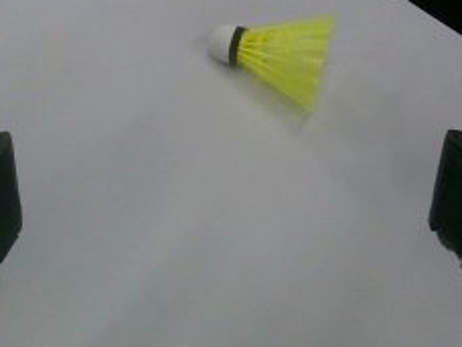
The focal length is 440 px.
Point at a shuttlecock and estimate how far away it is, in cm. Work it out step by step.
Location: (278, 51)
Endpoints: (208, 40), (323, 67)
Span in pixels = √((323 − 208)² + (67 − 40)²) = 118 px
Real span ≈ 7.9 cm
Distance = focal length × real span ÷ span in pixels = 440 × 7.9 ÷ 118 = 29.5 cm
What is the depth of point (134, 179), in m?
0.245
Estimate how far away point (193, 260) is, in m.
0.226
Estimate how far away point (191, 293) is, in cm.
21.6
